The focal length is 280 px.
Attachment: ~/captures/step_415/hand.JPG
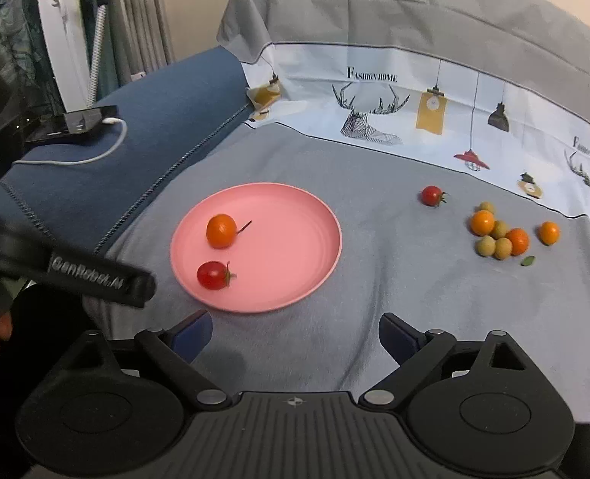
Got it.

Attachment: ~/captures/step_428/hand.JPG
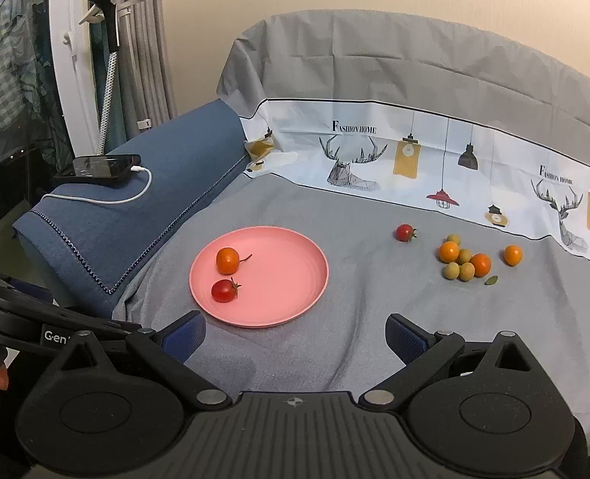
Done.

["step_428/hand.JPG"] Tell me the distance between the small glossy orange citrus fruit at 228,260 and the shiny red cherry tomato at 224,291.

Approximately 5.4 centimetres

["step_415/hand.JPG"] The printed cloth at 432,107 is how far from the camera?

Approximately 53.8 centimetres

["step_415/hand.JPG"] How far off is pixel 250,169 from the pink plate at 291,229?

Approximately 15.5 centimetres

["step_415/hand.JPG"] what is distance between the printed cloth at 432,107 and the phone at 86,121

Approximately 65.3 centimetres

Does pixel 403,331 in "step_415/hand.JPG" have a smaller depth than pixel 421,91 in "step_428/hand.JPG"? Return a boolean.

True

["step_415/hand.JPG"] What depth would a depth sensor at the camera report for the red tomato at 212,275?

Approximately 28.6 centimetres

